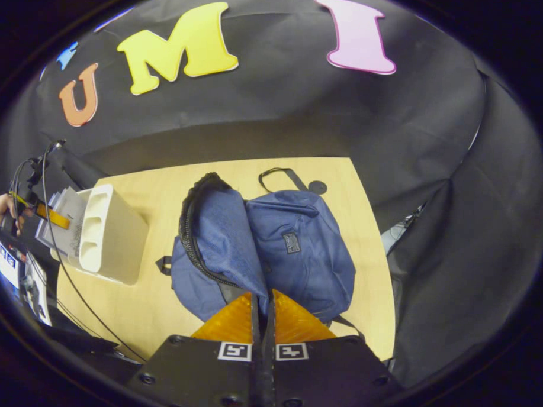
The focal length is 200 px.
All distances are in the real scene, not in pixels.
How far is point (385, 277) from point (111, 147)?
105.0cm

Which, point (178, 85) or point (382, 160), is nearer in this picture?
point (178, 85)

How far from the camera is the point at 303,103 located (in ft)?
1.545

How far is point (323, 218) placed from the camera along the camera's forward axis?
16.71 inches

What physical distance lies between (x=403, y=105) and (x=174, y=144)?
0.753 metres

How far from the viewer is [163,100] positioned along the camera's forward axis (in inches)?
17.98

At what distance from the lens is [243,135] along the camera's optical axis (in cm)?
56.7

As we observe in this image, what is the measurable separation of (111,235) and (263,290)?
42.3 centimetres

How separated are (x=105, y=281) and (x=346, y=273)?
68.1cm

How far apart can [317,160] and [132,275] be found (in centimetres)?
69.9

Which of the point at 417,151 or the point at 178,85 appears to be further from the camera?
the point at 417,151

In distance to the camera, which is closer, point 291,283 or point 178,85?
point 291,283

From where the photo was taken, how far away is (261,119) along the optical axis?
515mm

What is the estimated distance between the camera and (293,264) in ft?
1.203

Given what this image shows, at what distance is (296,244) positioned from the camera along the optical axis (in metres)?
0.394

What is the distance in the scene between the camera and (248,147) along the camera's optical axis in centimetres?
61.3

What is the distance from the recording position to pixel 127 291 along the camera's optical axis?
0.375m

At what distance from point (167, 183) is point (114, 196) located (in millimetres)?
279

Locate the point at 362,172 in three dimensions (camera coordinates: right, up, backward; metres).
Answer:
(0.341, 0.139, -0.670)

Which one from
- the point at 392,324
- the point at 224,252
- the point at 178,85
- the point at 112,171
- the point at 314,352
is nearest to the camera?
the point at 314,352

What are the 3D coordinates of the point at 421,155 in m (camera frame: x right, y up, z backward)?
(0.536, 0.211, -0.529)

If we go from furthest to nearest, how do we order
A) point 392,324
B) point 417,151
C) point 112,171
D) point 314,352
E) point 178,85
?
point 112,171, point 417,151, point 178,85, point 392,324, point 314,352

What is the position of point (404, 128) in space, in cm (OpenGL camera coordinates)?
(42.3, 28.4, -47.3)
